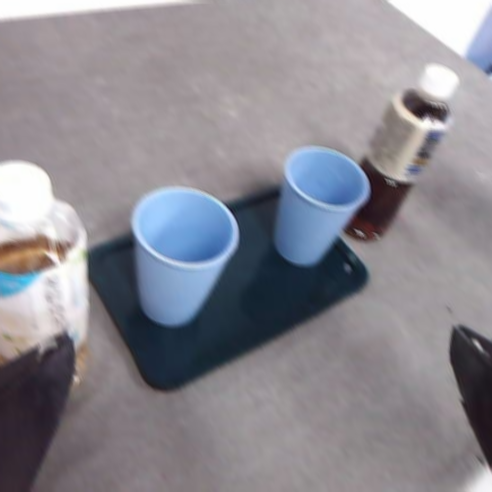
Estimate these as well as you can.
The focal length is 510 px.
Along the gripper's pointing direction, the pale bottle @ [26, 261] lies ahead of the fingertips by 16.0cm.
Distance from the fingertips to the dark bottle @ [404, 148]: 43.6cm.
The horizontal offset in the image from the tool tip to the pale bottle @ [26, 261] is 13.5cm left.
